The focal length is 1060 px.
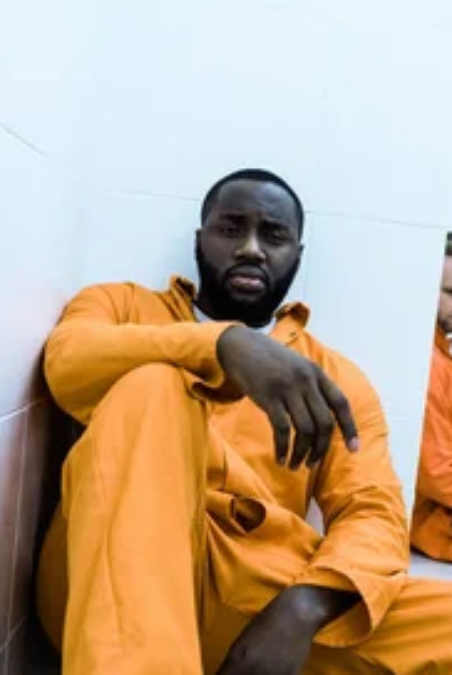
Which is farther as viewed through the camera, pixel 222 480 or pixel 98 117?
pixel 98 117

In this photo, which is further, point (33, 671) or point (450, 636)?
point (33, 671)

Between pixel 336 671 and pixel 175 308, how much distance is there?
69cm

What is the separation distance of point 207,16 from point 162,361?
0.91m

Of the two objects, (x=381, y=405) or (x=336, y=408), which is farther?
(x=381, y=405)

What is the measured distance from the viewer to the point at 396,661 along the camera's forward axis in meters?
1.46

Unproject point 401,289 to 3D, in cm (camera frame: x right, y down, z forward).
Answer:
(34, -9, 204)

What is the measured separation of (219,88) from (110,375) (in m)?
0.80

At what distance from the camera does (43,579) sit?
1594 mm

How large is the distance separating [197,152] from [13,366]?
0.70 meters

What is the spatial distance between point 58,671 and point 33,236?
736 millimetres

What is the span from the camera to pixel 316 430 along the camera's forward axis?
4.06 feet

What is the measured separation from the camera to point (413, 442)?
6.78 feet

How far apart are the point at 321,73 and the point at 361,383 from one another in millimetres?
601

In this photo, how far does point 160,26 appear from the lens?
2028 mm

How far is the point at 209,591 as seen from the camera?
4.93 ft

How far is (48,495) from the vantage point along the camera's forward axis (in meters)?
1.90

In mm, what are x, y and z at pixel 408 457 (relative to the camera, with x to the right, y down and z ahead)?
(362, 239, 2077)

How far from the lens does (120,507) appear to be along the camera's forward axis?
123 cm

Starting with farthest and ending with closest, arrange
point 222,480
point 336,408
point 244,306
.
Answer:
1. point 244,306
2. point 222,480
3. point 336,408

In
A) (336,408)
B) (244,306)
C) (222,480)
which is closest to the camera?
(336,408)

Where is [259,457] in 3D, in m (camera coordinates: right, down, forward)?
(0.05, 0.19, 1.69)

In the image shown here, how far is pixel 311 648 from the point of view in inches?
60.5
